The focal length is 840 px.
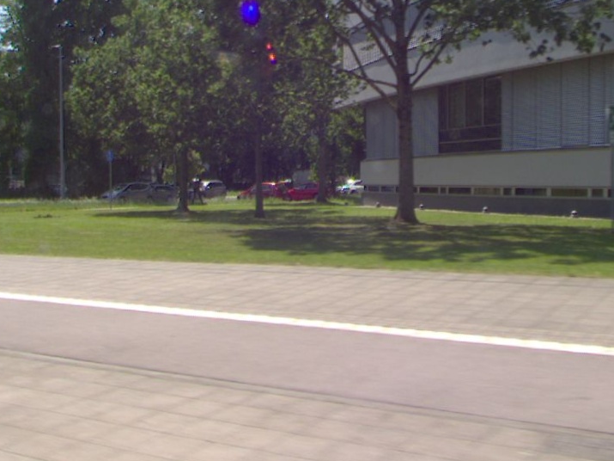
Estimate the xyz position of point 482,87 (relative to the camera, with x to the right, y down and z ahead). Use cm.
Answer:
(638, -502, 3058)

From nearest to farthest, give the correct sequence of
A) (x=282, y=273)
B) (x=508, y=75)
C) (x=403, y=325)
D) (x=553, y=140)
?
1. (x=403, y=325)
2. (x=282, y=273)
3. (x=553, y=140)
4. (x=508, y=75)

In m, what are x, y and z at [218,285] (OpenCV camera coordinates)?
(-1.03, 0.61, 9.84)

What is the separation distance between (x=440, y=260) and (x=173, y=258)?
159 inches

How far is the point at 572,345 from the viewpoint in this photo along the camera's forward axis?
6.38 metres

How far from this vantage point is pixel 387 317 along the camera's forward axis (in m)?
7.57

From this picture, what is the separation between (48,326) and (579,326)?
15.2ft

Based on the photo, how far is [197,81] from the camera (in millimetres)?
24691

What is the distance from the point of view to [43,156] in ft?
213

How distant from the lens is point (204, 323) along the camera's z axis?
758 cm

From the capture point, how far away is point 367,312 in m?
7.90

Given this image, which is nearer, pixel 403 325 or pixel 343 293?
pixel 403 325

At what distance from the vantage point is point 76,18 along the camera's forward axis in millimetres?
63163

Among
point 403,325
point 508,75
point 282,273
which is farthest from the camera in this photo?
point 508,75

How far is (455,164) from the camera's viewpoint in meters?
32.3

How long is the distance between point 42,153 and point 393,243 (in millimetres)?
55757

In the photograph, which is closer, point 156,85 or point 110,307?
point 110,307

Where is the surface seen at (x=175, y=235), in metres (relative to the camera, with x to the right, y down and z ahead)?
(-2.63, 0.08, 16.85)

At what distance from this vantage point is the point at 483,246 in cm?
1380

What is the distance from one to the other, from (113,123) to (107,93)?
3232 millimetres

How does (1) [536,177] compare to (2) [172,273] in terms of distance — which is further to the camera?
(1) [536,177]

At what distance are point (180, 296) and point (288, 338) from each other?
2.71 metres

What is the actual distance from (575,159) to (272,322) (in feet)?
68.6
